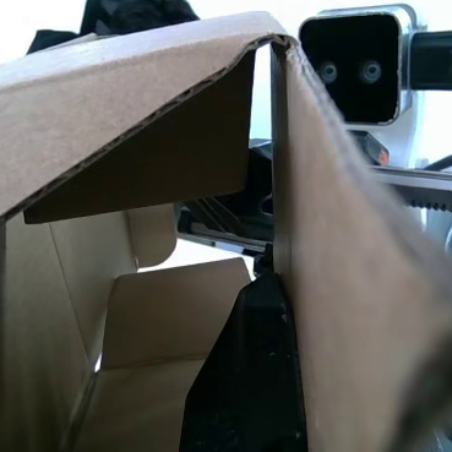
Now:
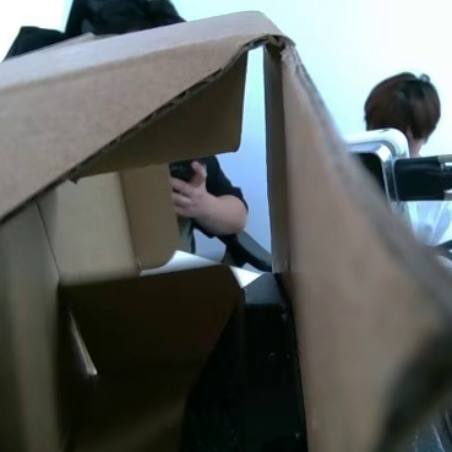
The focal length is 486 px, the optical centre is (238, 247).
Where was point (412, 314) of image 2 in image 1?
on the gripper
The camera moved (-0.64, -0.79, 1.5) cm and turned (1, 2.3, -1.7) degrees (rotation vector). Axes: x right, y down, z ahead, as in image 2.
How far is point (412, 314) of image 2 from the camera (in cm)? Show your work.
Match in image 1: it moves with the camera, so can't triangulate
Depth by eye ≈ 4.5 cm
